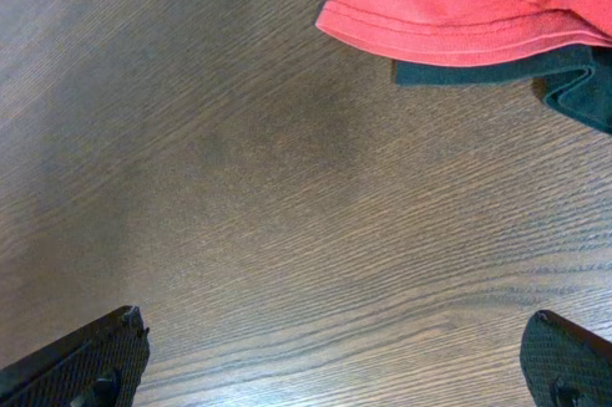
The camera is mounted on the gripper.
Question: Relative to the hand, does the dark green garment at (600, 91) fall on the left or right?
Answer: Right.

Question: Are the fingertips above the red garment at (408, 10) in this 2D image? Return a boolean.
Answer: False.

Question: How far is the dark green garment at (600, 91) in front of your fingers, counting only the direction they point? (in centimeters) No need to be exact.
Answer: 12 centimeters.

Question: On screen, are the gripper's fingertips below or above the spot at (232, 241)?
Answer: Below.

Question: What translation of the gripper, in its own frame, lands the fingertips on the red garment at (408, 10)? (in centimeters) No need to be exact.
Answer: 4 centimeters right, 6 centimeters up, 16 centimeters forward.

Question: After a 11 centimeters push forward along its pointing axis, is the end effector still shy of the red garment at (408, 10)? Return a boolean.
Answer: True

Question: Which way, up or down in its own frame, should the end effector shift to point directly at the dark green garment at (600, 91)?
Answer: Up.

